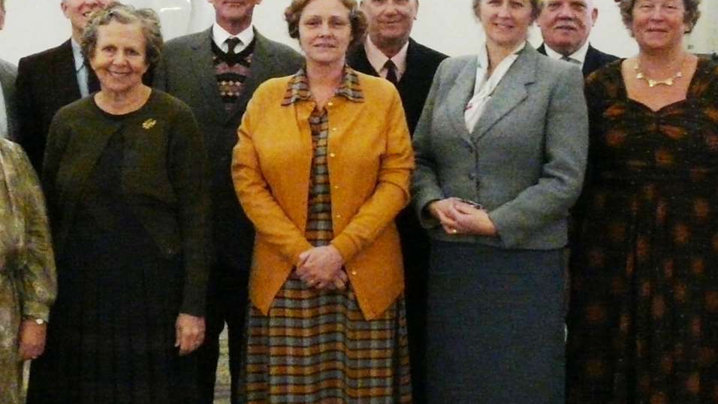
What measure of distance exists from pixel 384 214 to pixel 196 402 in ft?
2.52

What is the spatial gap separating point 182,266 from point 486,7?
116cm

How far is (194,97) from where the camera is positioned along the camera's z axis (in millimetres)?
4490

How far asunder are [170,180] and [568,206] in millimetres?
1122

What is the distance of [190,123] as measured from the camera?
13.0 feet

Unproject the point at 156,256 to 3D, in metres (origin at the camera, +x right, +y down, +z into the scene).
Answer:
(-0.56, 0.15, 3.91)

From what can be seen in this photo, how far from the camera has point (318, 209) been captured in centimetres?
403

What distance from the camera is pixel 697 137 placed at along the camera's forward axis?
411 centimetres

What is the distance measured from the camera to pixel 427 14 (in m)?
11.7

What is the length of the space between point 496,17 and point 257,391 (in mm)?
1280

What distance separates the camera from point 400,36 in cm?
474

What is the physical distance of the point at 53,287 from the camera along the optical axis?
3.86m

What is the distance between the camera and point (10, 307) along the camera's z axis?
3808mm

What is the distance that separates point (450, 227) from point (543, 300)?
0.35 m

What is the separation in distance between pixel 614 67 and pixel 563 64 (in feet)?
0.71

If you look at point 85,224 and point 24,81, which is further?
point 24,81

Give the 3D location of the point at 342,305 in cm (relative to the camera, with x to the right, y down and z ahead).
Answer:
(-5, 29, 403)

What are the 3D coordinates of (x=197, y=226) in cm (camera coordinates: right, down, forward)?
(-45, 7, 395)

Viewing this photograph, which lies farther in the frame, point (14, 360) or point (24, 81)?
point (24, 81)

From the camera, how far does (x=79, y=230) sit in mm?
3911

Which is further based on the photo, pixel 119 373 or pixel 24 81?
pixel 24 81
